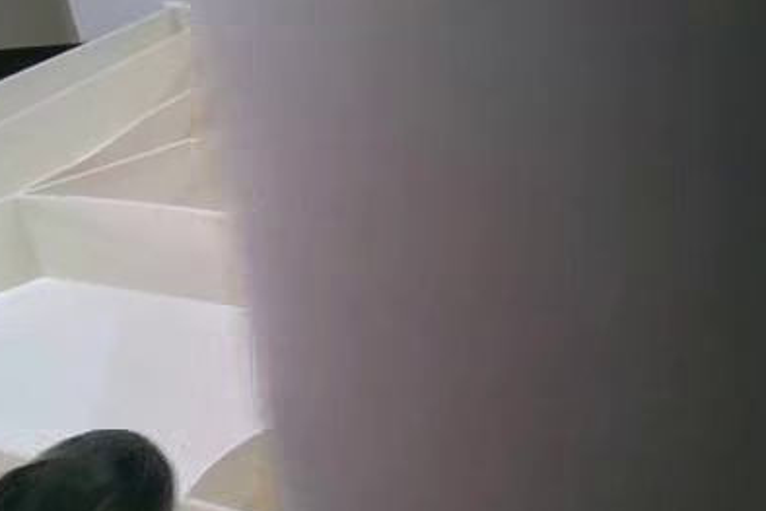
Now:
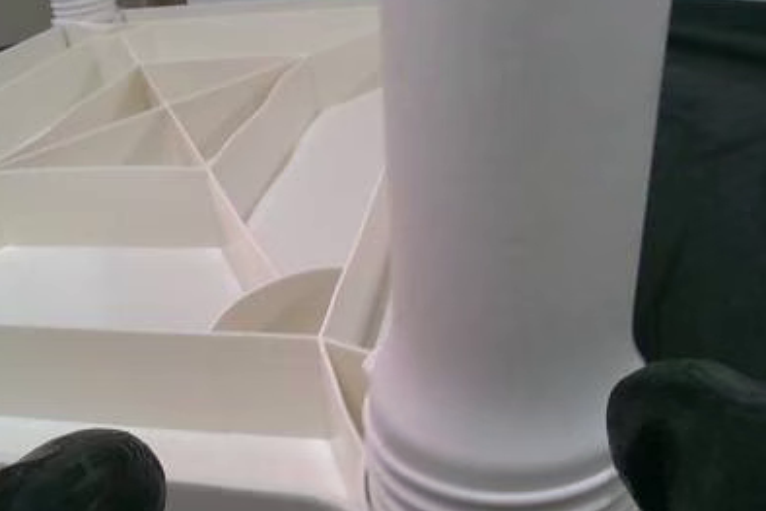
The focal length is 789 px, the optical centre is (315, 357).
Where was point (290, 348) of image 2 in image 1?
moved
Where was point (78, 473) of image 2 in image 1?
on the gripper
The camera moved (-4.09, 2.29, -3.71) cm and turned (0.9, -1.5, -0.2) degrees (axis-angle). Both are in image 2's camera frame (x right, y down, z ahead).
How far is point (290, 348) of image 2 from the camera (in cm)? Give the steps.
Same point in image 1: it moved, so can't triangulate
Depth by eye ≈ 14.2 cm
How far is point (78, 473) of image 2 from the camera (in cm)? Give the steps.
Same point in image 1: it moves with the camera, so can't triangulate
Depth by eye ≈ 8.0 cm
